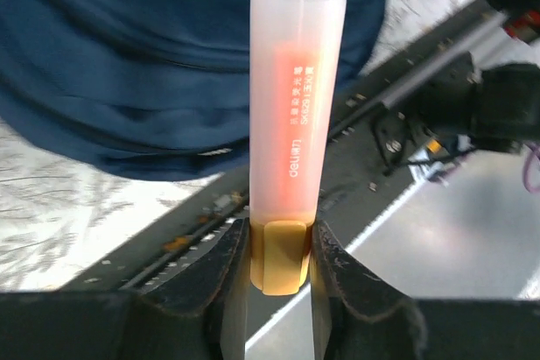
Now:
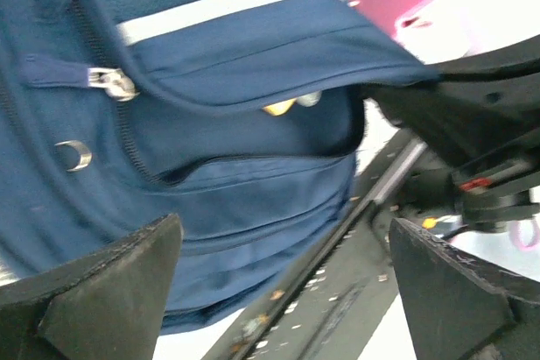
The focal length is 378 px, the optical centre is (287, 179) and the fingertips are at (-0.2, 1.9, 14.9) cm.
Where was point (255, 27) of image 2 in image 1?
out of view
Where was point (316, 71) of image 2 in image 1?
out of view
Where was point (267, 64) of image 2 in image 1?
out of view
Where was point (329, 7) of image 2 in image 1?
out of view
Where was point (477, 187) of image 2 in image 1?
[527, 27]
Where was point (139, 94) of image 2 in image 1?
out of view
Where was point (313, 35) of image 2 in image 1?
out of view
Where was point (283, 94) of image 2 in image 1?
out of view
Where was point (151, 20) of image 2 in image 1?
out of view
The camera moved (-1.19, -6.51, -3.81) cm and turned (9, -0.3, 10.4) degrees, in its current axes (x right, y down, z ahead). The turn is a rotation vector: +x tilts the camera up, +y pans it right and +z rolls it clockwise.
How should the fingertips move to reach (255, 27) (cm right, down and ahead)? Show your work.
Same point in image 1: out of view, so can't triangulate
Depth ≈ 16.8 cm
Right of the camera = (x - centre x) × depth / focal length = (255 - 287) × 16.8 / 378 = -1.4 cm
Down from the camera = (y - centre y) × depth / focal length = (27 - 179) × 16.8 / 378 = -6.8 cm
From the fingertips = (right, down, depth) - fingertips = (-1.4, -6.8, 16.8) - (-0.2, 1.9, 14.9) = (-1.2, -8.7, 1.9) cm
Would the fingertips close on that exact spot? no
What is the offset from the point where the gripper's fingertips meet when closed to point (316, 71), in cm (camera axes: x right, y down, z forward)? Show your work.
Same point in image 1: out of view, so can't triangulate
Depth ≈ 17.0 cm
Right of the camera = (x - centre x) × depth / focal length = (316 - 287) × 17.0 / 378 = 1.3 cm
Down from the camera = (y - centre y) × depth / focal length = (71 - 179) × 17.0 / 378 = -4.9 cm
From the fingertips = (right, down, depth) - fingertips = (1.3, -4.9, 17.0) - (-0.2, 1.9, 14.9) = (1.5, -6.8, 2.1) cm
Would the fingertips close on that exact spot? no
